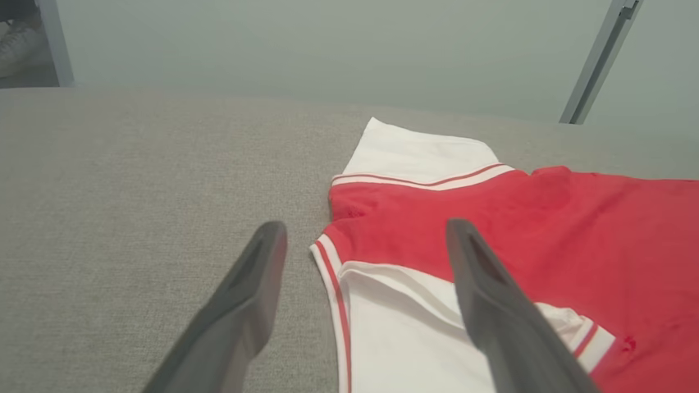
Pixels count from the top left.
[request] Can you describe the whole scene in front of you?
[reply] Red and white fabric with striped edging lies loosely spread on a grey textured surface, mostly toward the right. Two dark gripper fingers reach in from the bottom of the view. Behind the surface is a plain pale panel with metal-looking strips.
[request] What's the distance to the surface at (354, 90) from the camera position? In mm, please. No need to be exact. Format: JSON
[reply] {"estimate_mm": 791}
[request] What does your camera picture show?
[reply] It shows two dark gripper fingers over rumpled red and white cloth on a grey surface, with a pale panel behind it.
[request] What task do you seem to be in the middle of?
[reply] I seem to be handling or folding cloth on a grey surface.
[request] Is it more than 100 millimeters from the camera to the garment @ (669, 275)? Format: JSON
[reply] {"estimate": true}
